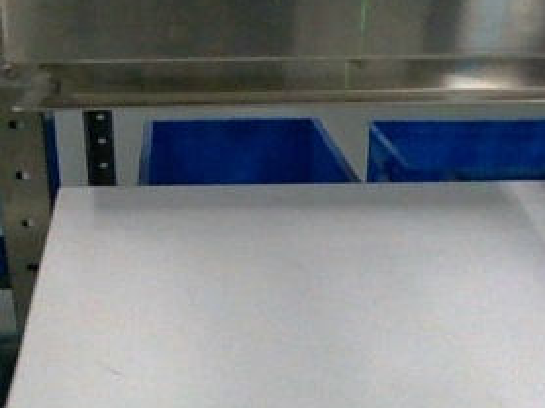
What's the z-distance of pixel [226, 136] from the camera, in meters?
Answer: Close to 1.513m.
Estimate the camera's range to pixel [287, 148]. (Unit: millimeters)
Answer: Looks like 1535mm.
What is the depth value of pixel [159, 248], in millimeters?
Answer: 524mm from the camera.
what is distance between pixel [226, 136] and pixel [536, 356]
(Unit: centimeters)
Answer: It's about 110.8cm.
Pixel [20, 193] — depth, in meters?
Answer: The depth is 0.699m.
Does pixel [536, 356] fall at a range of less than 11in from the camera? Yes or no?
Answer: no
